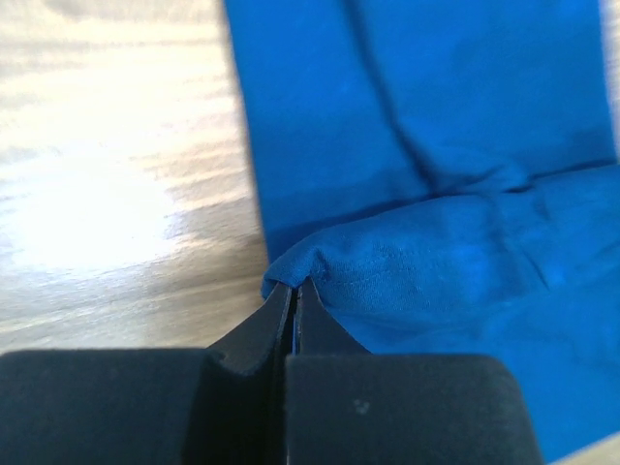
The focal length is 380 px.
Give me the direct distance from the surface at (200, 143) to the surface at (170, 157).
Answer:
around 14mm
I want to know how far the surface at (536, 25) is from the camera.
Answer:
around 194mm
Next: the surface at (30, 89) or the surface at (482, 300), which is closer to the camera?
Answer:
the surface at (30, 89)
Estimate the distance between the camera and the surface at (200, 143).
Answer:
around 161mm
What's the distance from my viewpoint to the surface at (170, 157)?
Answer:
around 159mm
